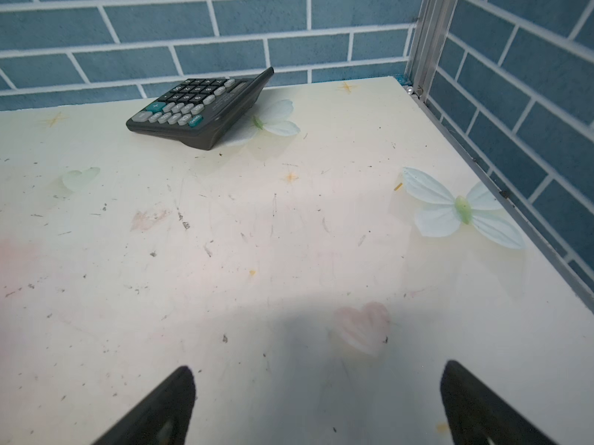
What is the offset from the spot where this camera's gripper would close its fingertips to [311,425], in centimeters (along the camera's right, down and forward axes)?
(0.2, 4.7, 3.6)

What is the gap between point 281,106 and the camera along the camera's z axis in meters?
0.343

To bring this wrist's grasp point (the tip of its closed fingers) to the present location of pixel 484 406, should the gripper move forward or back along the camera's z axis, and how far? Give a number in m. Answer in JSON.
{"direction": "back", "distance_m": 0.027}

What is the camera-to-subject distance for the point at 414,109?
332 millimetres

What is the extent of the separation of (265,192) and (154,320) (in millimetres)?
130

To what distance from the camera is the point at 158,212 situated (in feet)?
0.758

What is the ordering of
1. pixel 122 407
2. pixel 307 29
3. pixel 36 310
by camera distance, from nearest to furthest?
pixel 122 407
pixel 36 310
pixel 307 29

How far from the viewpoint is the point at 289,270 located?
0.187 metres

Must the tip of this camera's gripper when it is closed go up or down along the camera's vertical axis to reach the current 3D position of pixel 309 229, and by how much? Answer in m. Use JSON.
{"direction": "up", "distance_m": 0.047}

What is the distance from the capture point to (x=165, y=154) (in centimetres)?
28.5

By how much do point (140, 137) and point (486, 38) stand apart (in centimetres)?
42.5

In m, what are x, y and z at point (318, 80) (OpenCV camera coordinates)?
(0.035, -0.202, 0.387)

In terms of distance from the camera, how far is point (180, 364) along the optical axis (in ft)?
0.496

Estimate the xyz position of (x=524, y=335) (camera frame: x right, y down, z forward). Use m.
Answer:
(0.147, 0.068, 0.152)

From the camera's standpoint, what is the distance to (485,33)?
291mm

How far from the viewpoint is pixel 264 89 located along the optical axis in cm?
37.8

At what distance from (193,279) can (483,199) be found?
0.858 feet

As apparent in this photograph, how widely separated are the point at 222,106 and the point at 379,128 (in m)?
0.183

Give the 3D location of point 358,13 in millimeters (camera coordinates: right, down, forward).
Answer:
(82, -259, 336)

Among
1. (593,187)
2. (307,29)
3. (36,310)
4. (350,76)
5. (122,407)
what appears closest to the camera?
(122,407)

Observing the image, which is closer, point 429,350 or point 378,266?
point 429,350

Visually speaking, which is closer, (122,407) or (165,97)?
(122,407)

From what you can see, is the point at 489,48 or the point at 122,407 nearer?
the point at 122,407

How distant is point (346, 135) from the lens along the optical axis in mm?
297

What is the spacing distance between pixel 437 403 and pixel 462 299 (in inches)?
2.69

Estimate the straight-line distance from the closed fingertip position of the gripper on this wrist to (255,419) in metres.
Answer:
0.066

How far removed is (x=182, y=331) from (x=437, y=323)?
166 millimetres
